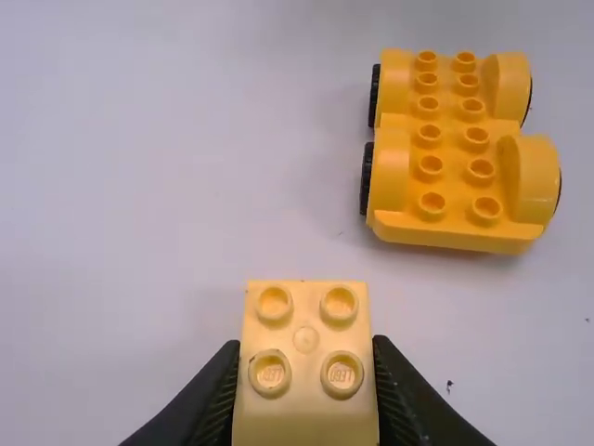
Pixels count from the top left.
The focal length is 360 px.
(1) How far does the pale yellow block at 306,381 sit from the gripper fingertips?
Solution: 13 millimetres
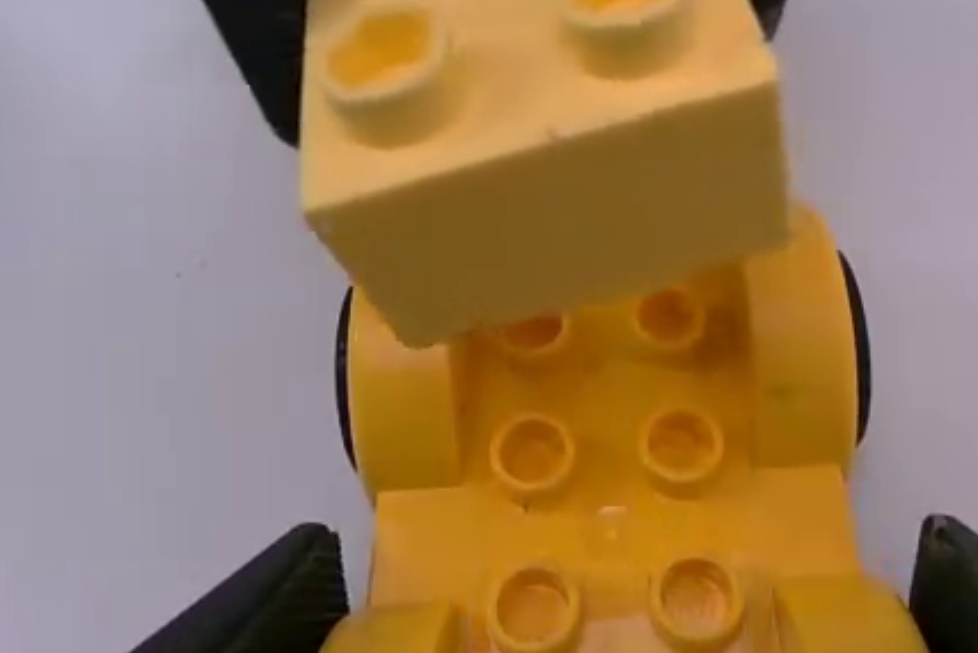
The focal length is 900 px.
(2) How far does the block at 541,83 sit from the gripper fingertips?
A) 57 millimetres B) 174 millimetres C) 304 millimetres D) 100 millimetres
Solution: A
